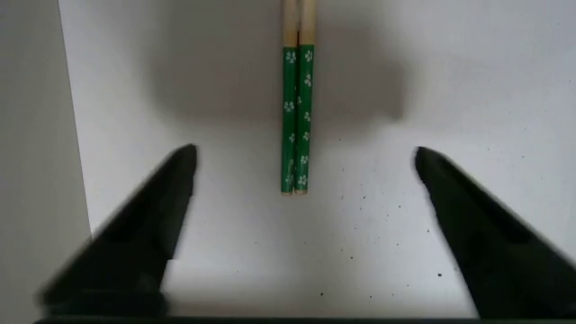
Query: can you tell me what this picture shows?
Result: a pair of wooden chopsticks with green flower-patterned ends lies on a pale surface between two dark gripper fingers.
Query: How far are the chopsticks at pixel (297, 117) and point (150, 221) from each other? Roughly is fine. Reply in plain English.
Result: Just about 9 cm.
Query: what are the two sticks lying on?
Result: they're lying on a pale, speckled flat surface.
Query: How far away does the chopsticks at pixel (297, 117) sit from the point where this was shot? Roughly is fine. Reply in plain English.
Result: I'd say 15 cm.
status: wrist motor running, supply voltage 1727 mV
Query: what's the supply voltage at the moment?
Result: the supply voltage is 1727 mV.
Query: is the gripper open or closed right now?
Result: open
